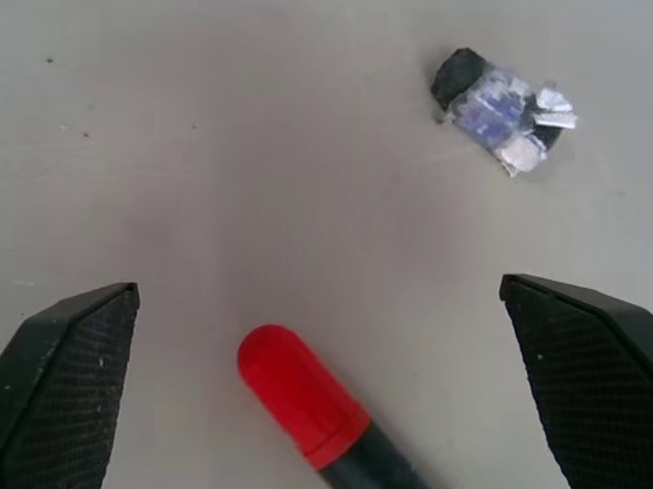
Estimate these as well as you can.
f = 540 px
The spot at <238, 351> is how far from the camera?

approximately 128 millimeters

how far apart the red marker at <341, 448> and the spot at <238, 351>

approximately 33 millimeters

Please estimate how far the spot at <604, 437> lies from the spot at <385, 433>.

approximately 75 millimeters

Along the optical axis, what's the offset from the spot at <385, 433> to the spot at <448, 49>?

approximately 51 millimeters

I want to know how far the red marker at <341, 448> is from the camera.

approximately 124 millimeters

How far is the spot at <604, 437> from me, looking through this camera?

approximately 74 millimeters

